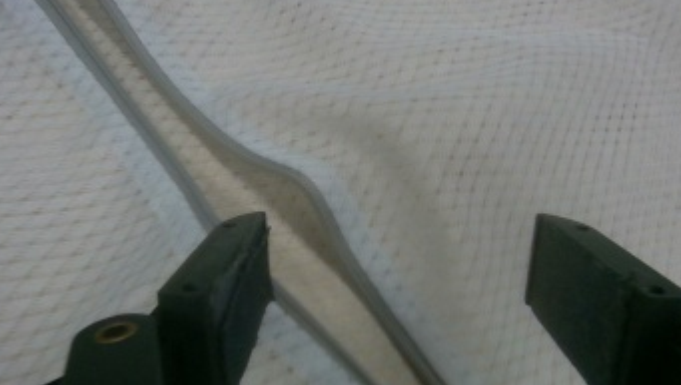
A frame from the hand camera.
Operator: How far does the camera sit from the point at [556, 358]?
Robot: 138 mm
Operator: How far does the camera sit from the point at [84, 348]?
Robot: 60 mm
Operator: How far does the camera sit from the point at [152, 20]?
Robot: 181 mm
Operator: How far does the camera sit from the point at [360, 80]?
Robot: 175 mm
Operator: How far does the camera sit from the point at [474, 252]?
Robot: 149 mm
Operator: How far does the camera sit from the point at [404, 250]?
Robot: 145 mm
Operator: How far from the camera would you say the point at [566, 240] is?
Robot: 86 mm
